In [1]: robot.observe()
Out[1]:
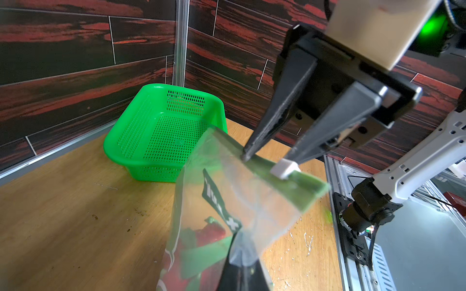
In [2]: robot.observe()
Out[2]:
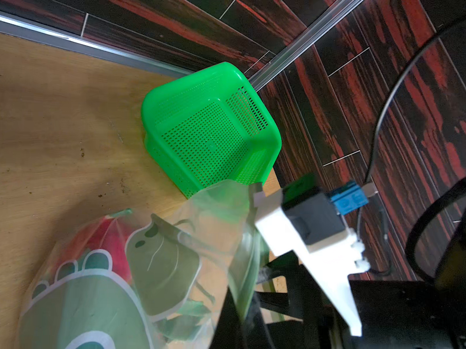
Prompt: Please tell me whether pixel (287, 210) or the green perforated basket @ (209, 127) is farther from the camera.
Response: I'd go with the green perforated basket @ (209, 127).

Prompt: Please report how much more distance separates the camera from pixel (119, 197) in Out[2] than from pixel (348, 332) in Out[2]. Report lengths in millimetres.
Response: It's 194 mm farther away.

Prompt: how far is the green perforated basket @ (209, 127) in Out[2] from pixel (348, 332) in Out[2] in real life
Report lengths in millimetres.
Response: Approximately 467 mm.

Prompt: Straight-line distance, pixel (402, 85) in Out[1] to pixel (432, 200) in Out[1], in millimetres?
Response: It comes to 922 mm.

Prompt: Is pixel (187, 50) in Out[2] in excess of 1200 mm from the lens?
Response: no

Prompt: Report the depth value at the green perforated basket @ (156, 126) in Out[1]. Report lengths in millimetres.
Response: About 540 mm.

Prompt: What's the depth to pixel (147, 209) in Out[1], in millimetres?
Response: Estimated at 350 mm.

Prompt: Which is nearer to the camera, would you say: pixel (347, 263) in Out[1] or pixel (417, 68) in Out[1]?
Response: Pixel (347, 263) in Out[1] is nearer the lens.

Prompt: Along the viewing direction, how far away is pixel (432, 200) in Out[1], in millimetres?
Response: Estimated at 674 mm.

